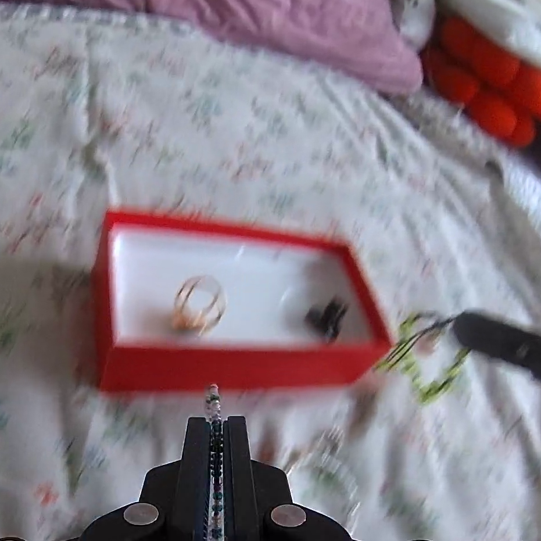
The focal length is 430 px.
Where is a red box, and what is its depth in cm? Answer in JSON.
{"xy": [222, 369], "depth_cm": 23.0}
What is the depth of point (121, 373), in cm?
21.2
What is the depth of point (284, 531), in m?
0.072
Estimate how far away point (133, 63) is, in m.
0.375
